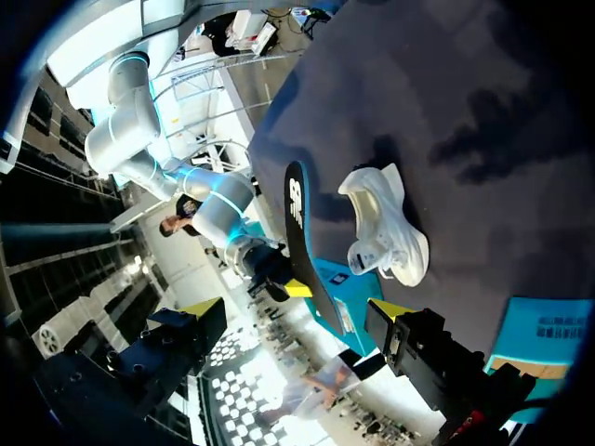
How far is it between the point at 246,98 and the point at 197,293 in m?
7.360

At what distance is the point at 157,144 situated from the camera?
1.390 meters

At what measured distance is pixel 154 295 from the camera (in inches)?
226.58

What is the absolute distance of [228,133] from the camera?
312.1 cm

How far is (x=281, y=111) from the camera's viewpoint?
570mm

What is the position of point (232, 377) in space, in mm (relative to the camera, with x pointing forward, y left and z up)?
(5381, 2310, -5504)

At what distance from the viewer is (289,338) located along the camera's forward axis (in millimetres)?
6093

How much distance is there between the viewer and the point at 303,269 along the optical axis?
258mm

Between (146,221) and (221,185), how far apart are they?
770.0cm

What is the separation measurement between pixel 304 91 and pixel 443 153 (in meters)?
0.383

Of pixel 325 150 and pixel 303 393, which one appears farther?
pixel 303 393

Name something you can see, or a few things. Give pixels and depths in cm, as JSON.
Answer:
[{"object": "insole", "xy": [296, 218], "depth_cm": 23.9}, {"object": "shoe", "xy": [386, 228], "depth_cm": 32.7}]

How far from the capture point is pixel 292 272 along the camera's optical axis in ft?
1.035

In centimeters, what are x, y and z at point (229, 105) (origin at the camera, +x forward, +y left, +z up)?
(251.0, 104.0, 190.3)

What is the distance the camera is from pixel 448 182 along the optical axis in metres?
0.258

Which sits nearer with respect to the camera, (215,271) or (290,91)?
(290,91)

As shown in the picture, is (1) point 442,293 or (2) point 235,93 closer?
(1) point 442,293

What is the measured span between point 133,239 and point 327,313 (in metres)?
8.285
